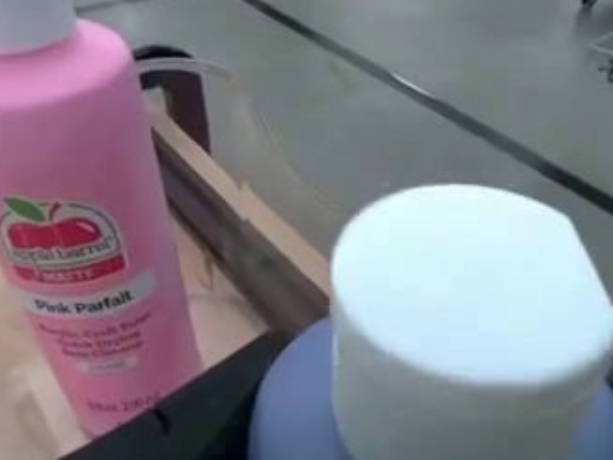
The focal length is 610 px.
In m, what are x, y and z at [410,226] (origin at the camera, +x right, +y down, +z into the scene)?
(0.011, 0.000, 0.061)

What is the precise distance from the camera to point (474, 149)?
185.8cm

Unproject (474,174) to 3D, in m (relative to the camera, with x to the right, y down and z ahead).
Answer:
(0.498, -0.165, 1.763)

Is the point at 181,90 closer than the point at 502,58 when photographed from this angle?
Yes

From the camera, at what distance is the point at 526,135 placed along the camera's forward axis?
1.929 meters

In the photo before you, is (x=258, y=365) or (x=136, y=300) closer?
(x=258, y=365)

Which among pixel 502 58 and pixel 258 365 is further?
pixel 502 58

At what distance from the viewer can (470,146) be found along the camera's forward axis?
1.877 meters

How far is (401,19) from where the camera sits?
264.5cm

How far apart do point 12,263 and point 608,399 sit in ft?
0.492

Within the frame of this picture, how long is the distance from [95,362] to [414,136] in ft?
5.922

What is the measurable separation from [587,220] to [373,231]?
172.0 centimetres

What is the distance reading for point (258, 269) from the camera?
270mm

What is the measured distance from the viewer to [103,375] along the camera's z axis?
196 millimetres

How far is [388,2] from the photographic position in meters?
2.793

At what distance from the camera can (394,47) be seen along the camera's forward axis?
2429 mm

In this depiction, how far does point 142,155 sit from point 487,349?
133 mm

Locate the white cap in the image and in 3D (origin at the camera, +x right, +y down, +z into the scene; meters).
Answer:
(470, 338), at (0.014, 0.009, 0.050)
